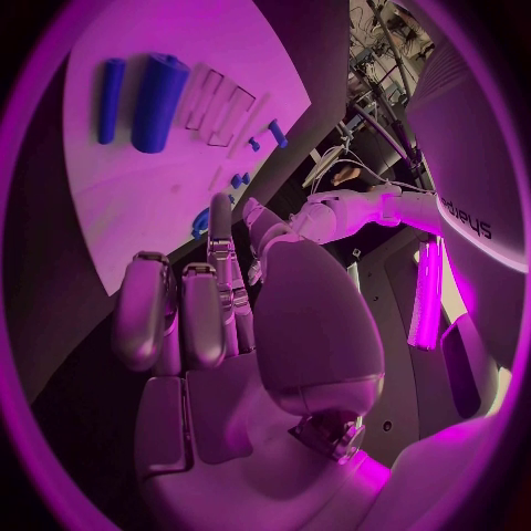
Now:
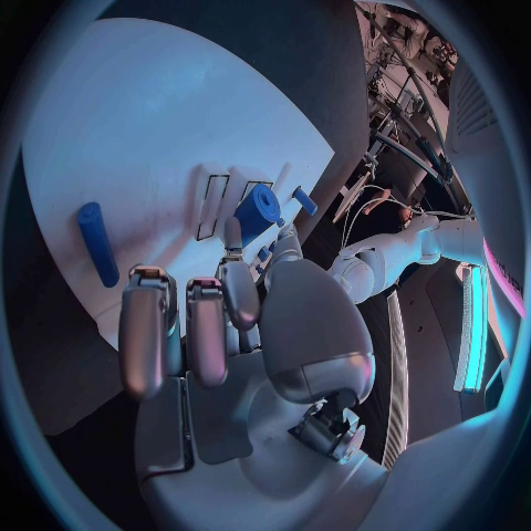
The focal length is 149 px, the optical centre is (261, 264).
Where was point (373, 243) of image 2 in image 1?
[338, 194]
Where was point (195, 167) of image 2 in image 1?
[199, 61]
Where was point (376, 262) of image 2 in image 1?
[339, 210]
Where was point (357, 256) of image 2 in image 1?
[323, 202]
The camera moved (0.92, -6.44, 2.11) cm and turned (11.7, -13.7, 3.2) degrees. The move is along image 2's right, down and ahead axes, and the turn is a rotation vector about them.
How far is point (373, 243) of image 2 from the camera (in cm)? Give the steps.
Match in image 1: (338, 194)
Lens distortion: too large to triangulate
Depth ≈ 29.8 cm
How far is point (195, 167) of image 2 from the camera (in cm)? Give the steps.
Match in image 1: (199, 61)
Lens distortion: too large to triangulate
Depth ≈ 9.3 cm
